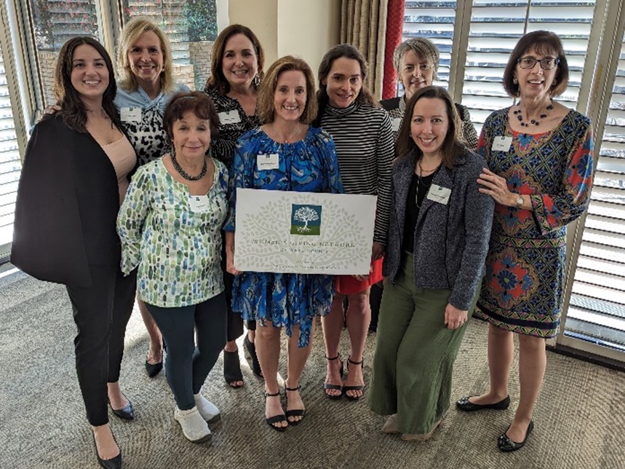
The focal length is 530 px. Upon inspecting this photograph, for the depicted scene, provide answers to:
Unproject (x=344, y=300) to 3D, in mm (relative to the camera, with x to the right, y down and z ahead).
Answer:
(169, 347, 2791)

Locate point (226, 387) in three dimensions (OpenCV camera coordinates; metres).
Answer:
(-0.45, 0.80, 2.76)

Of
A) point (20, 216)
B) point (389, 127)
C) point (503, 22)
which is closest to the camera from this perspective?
point (20, 216)

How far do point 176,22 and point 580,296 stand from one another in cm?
346

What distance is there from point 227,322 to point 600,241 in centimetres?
201

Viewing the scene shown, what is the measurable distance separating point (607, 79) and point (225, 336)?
2266 mm

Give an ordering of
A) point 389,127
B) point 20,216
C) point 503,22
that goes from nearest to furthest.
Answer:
point 20,216, point 389,127, point 503,22

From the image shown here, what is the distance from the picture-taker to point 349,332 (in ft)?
8.86

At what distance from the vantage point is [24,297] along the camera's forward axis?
3.69m

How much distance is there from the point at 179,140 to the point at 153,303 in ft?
2.10

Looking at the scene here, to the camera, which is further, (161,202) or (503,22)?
(503,22)

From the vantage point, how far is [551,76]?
203cm

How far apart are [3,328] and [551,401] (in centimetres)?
320

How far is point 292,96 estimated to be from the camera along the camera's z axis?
207cm

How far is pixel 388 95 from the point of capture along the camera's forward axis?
3.60m

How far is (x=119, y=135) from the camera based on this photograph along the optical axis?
6.73 ft

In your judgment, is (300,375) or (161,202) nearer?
(161,202)

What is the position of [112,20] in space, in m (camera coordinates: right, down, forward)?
(-1.58, -1.69, 4.16)

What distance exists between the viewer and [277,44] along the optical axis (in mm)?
3186

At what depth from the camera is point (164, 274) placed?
2032 millimetres

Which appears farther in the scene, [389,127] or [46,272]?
[389,127]

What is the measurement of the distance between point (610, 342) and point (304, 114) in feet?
7.27

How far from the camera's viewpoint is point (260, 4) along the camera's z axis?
3.15m
